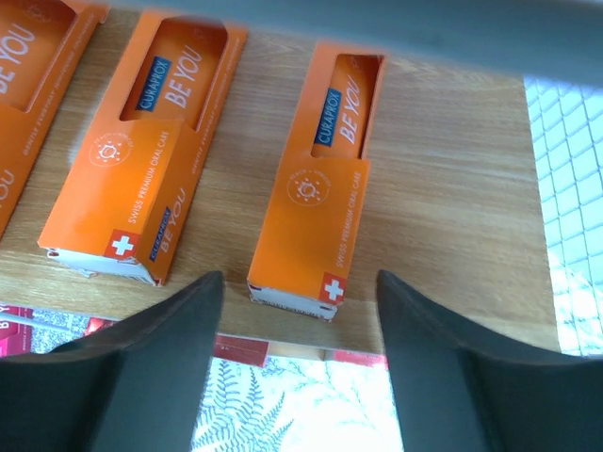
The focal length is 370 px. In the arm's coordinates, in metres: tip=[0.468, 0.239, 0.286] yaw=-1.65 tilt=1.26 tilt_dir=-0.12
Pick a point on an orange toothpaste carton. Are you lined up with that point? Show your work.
Orange toothpaste carton: pixel (116, 220)
Where the gripper would land if it went straight down: (298, 277)
Error right in the picture ≈ -0.067 m
Error up in the picture ≈ 0.013 m
Picture right, in the arm's axes = (cos(yaw), sin(yaw)) = (cos(-1.65), sin(-1.65)) = (-0.079, -0.997)
Picture up, in the arm's axes = (-sin(yaw), cos(yaw)) = (0.997, -0.079)
Move = error right · picture right + error up · picture up = -0.067 · (-0.079, -0.997) + 0.013 · (0.997, -0.079) = (0.018, 0.066) m
Target = tip + move = (0.468, 0.239) + (0.018, 0.066) = (0.486, 0.305) m
Distance to move = √(0.018² + 0.066²) = 0.068 m
Lined up (within 0.02 m)? 0.068 ≥ 0.02, so no
